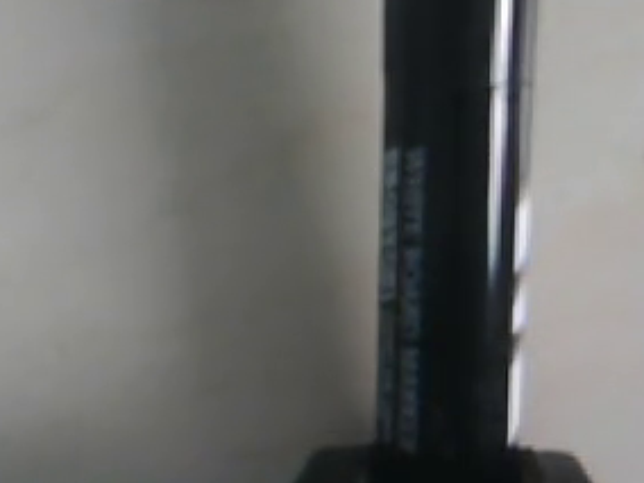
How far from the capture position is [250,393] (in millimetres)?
127

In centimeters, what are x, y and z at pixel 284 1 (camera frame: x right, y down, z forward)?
(-0.4, -2.6, 12.1)

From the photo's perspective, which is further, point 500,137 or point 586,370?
point 586,370

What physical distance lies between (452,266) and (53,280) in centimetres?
5.1

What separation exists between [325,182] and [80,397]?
1.42 inches

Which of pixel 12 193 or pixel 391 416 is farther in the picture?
pixel 12 193

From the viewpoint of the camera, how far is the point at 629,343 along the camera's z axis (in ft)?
0.411

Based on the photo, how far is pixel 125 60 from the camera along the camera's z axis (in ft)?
0.402

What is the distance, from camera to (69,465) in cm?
12.9

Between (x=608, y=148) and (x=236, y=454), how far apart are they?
0.178 ft

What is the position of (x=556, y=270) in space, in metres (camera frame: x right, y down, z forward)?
(0.027, 0.003, 0.124)

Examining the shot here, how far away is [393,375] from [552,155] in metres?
0.037

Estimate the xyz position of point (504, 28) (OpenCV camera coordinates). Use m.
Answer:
(0.015, -0.017, 0.090)

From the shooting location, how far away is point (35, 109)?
12.4cm

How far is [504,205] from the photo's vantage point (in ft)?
0.309

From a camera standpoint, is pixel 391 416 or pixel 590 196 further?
pixel 590 196

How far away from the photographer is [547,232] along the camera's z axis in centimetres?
12.4

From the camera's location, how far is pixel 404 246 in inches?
3.77

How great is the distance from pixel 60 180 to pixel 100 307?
0.57 inches

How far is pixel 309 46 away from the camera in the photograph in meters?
0.122

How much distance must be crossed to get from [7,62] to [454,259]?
0.057m
